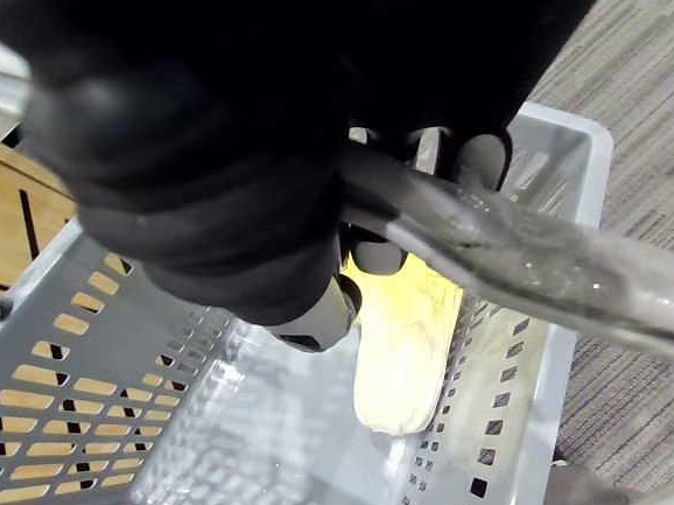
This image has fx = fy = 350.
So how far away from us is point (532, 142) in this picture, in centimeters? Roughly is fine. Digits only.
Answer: 22
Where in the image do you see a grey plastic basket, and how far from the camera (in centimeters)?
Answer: (64, 447), 23 centimetres
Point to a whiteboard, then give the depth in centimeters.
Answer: Not found.
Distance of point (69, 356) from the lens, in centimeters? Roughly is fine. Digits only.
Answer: 21
